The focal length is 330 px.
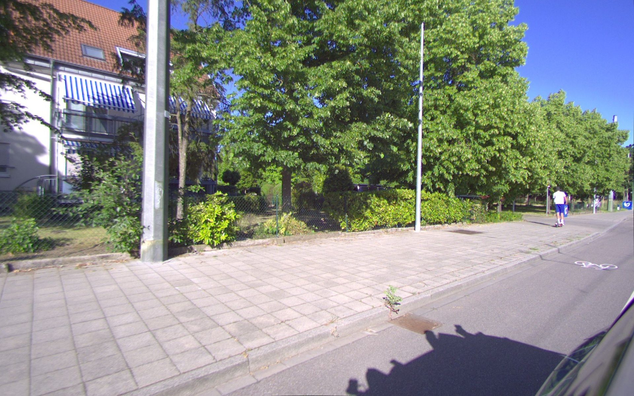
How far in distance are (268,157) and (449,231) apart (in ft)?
25.2

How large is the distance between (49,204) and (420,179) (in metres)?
12.9

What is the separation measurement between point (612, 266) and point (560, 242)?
3102mm

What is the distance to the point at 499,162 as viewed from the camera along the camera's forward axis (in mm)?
14446

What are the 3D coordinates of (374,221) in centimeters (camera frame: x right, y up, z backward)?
(202, -87, -1067)

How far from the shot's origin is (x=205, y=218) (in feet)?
22.9

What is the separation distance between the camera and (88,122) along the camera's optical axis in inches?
577

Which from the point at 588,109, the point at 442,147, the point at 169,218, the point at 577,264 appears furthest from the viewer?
the point at 588,109

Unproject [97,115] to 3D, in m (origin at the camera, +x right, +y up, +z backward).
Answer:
(-9.74, 3.44, -14.84)

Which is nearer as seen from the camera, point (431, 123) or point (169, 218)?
point (169, 218)

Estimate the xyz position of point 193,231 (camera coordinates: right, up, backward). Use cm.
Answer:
(-251, -76, -686)

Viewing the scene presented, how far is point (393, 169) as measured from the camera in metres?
13.7

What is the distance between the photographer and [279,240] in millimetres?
8159

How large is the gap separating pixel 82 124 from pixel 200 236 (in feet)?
38.2

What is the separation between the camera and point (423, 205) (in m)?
12.4

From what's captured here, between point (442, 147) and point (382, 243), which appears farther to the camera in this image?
point (442, 147)

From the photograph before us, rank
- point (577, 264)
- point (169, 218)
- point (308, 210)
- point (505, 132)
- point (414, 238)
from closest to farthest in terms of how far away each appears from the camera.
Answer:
point (169, 218), point (577, 264), point (414, 238), point (505, 132), point (308, 210)

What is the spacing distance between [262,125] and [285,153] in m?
0.75

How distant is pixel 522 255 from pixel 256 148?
6607 mm

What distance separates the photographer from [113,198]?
18.1ft

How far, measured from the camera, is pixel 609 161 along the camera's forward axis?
29.1 m

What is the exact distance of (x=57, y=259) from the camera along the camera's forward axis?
213 inches

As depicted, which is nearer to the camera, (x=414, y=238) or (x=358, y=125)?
(x=358, y=125)
